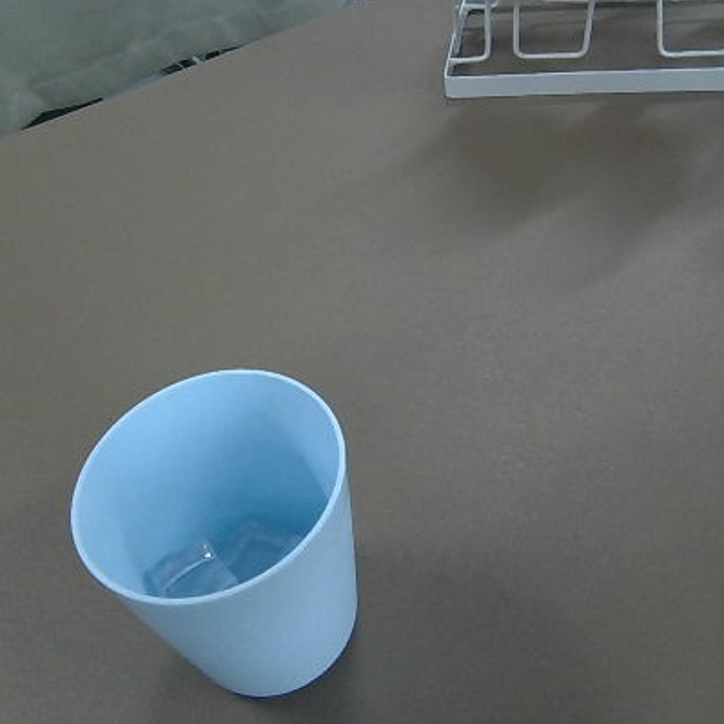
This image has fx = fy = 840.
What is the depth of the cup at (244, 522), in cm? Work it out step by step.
Real span ≈ 9.7 cm
Edges: (127, 414), (353, 622)
Span in pixels = sqrt((353 - 127)^2 + (622 - 414)^2) = 307 px
Distance from the camera = focal length * real span / span in pixels = 840 * 9.7 / 307 = 26.5 cm
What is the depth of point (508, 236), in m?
0.419
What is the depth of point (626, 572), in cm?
28.3
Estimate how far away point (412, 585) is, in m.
0.291
